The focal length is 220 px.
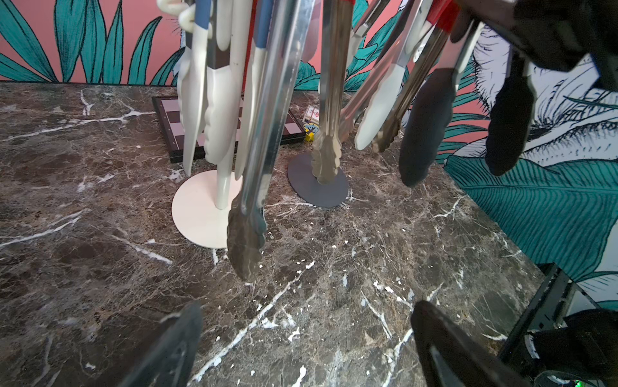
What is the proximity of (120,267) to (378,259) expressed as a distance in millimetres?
388

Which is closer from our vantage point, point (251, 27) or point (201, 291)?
point (251, 27)

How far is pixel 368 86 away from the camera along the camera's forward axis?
25.2 centimetres

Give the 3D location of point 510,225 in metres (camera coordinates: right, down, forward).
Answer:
(0.599, 0.103, 0.624)

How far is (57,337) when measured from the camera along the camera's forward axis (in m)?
0.22

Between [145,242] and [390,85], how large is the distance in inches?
14.02

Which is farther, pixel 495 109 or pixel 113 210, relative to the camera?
pixel 113 210

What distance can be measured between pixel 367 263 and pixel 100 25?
2.079 feet

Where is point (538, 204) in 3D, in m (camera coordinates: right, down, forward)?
(0.619, 0.041, 0.569)

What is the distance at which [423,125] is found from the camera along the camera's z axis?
0.18m

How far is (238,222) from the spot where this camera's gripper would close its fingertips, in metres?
0.08

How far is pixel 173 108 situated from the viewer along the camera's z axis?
1.355 ft

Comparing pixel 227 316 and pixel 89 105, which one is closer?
pixel 227 316

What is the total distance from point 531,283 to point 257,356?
0.62 m

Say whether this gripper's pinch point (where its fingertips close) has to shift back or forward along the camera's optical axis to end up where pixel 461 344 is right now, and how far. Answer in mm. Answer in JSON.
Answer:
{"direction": "back", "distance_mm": 28}

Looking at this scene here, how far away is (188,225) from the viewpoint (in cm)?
31.8

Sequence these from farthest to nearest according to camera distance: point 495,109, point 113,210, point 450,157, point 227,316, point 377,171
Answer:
point 450,157 > point 377,171 > point 113,210 > point 227,316 > point 495,109

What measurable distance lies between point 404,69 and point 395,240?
313 mm

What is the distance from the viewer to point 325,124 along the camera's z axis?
21.6cm

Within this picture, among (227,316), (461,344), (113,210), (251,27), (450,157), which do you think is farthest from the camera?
(450,157)

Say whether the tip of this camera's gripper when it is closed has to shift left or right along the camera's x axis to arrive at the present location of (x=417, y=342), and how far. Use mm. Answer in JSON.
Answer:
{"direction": "right", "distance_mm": 49}

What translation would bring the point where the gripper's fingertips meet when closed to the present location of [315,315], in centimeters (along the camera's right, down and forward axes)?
(1.7, 12.0, 21.2)

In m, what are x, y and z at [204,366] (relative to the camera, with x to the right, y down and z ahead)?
(-0.110, 0.185, 0.239)

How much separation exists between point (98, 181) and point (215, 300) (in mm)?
242

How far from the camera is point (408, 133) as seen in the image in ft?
0.63

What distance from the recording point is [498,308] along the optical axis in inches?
16.44

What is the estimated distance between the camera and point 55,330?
0.22 meters
